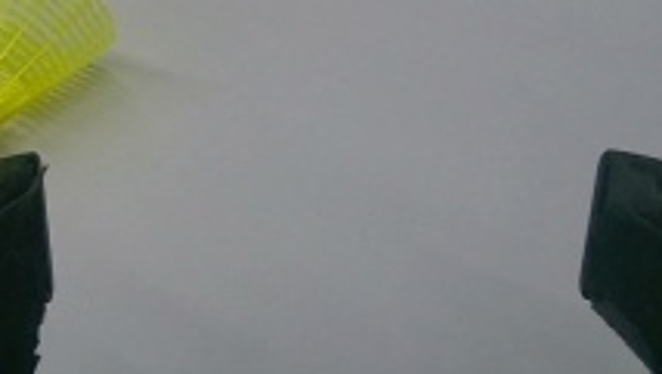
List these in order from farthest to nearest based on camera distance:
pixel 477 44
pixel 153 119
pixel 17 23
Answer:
pixel 477 44
pixel 153 119
pixel 17 23

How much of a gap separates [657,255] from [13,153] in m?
0.18

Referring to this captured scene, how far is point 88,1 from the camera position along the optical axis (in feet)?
0.67

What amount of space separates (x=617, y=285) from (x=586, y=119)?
12.7 centimetres

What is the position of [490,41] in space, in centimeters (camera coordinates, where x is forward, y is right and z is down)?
(23.7, 5.4, -5.1)

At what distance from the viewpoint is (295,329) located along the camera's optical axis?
6.39 inches

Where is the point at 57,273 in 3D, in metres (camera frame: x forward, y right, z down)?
(0.172, -0.072, 0.023)

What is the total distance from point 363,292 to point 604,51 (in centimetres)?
12.7

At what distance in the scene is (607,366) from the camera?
15.7 centimetres

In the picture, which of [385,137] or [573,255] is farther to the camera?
[385,137]

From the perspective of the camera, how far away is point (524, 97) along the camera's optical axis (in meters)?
0.22

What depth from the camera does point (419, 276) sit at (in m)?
0.17

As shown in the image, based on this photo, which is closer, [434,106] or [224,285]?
[224,285]

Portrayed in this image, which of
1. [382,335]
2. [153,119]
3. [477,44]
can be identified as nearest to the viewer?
[382,335]

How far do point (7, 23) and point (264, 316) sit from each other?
0.384 feet

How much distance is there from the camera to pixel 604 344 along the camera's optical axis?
0.16 m

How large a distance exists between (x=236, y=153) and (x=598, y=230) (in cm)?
12.4

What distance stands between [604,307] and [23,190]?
7.9 centimetres

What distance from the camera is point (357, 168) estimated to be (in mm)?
197

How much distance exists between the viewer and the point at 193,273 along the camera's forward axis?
0.17 metres

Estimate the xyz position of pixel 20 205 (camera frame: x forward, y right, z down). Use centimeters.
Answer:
(8.1, -3.9, 0.2)

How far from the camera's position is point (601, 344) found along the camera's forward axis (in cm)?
16.1
